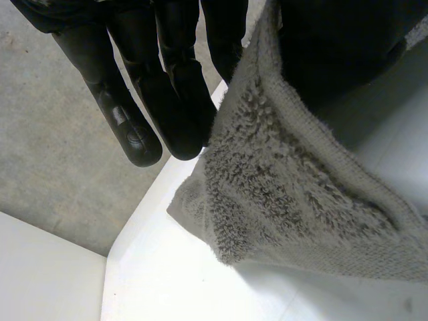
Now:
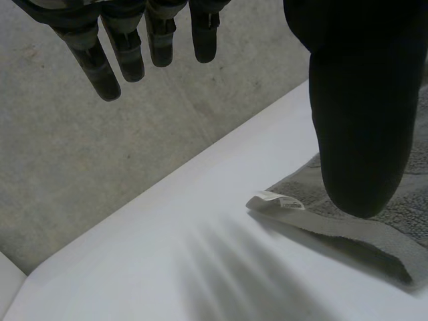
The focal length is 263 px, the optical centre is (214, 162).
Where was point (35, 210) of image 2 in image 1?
[86, 198]
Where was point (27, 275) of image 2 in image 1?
[106, 256]
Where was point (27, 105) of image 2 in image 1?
[32, 98]
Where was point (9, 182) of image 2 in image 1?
[51, 180]
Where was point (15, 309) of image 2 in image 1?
[109, 283]
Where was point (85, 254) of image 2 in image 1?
[149, 217]
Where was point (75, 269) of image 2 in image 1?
[146, 232]
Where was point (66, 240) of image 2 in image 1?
[126, 215]
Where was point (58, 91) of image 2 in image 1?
[53, 72]
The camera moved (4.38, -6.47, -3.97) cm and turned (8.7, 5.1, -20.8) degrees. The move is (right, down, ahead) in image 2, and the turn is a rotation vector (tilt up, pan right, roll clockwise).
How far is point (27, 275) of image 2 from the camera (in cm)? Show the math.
Same point in image 1: (106, 256)
Lens distortion: small
Corrected for the turn = (106, 256) rotated by (-8.7, -5.1, 20.8) degrees = (33, 254)
Parallax in y = 254 − 275 = -21 px
Pixels from centre = 254 − 162 = 92 px
Depth = (focal length × move down − pixels from centre × move ahead) / parallax = (263 × (-6.47) − 92 × (-3.97)) / (-21) = (-1701.61 − (-365.24)) / (-21) = -1336.37 / (-21) = 63.6 cm
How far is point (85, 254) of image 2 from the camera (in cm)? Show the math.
Same point in image 1: (149, 217)
Lens distortion: small
Corrected for the turn = (149, 217) rotated by (-8.7, -5.1, 20.8) degrees = (97, 228)
Parallax in y = 228 − 254 = -26 px
Pixels from centre = 228 − 162 = 66 px
Depth = (focal length × move down − pixels from centre × move ahead) / parallax = (263 × (-6.47) − 66 × (-3.97)) / (-26) = (-1701.61 − (-262.02)) / (-26) = -1439.59 / (-26) = 55.4 cm
